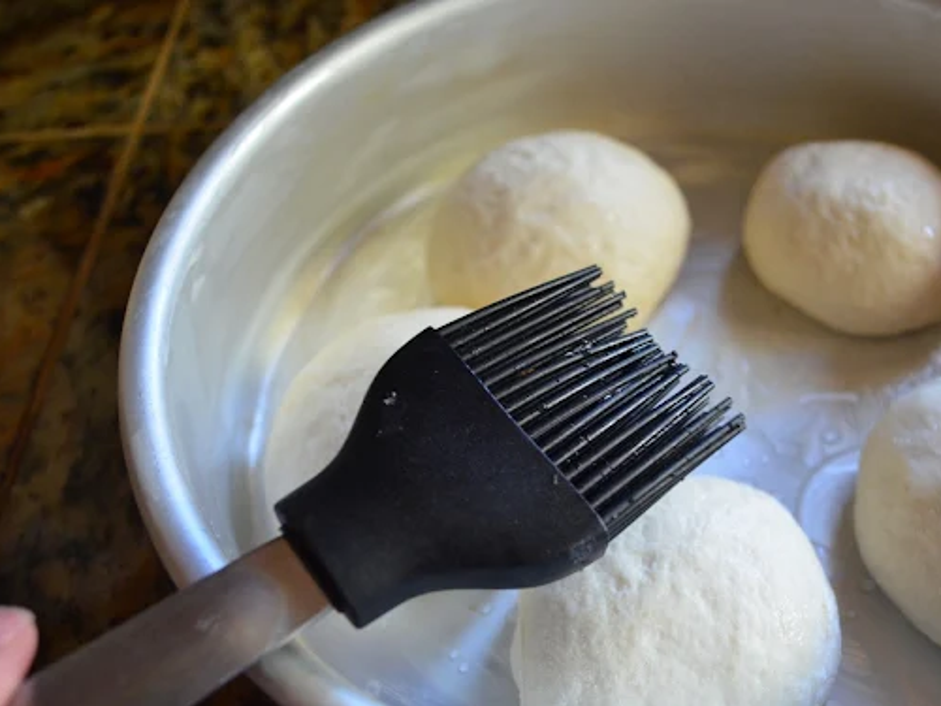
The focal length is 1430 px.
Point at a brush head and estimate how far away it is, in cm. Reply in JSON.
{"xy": [503, 452], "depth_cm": 24.1}
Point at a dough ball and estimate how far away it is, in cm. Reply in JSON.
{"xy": [680, 639], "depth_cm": 26.0}
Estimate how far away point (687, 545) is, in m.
0.270
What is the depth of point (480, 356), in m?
0.256
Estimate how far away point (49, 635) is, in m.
0.286
